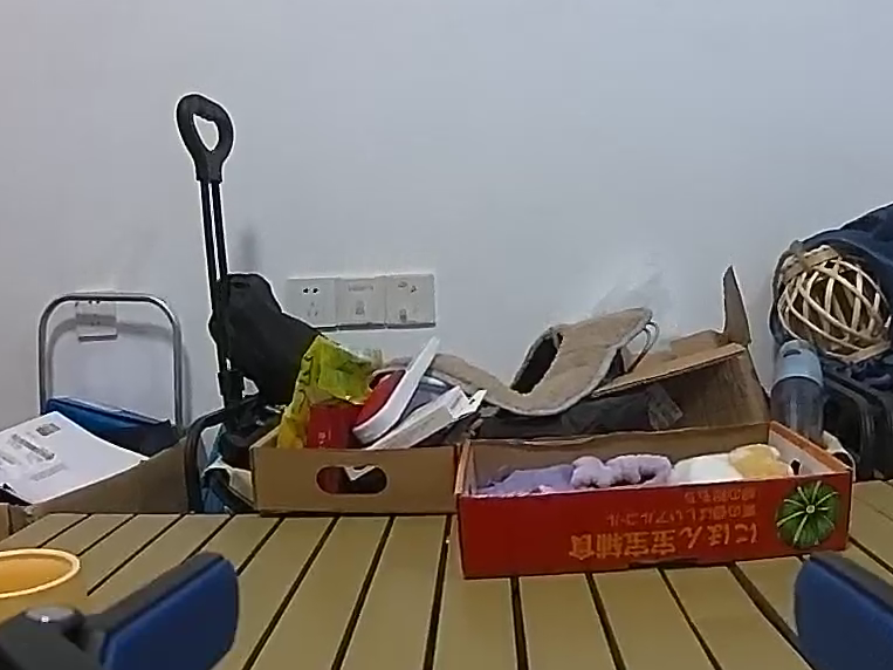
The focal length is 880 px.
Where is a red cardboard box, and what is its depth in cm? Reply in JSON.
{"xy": [761, 518], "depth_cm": 69.5}
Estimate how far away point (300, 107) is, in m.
1.469
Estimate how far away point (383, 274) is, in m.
1.490
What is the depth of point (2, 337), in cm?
149.2
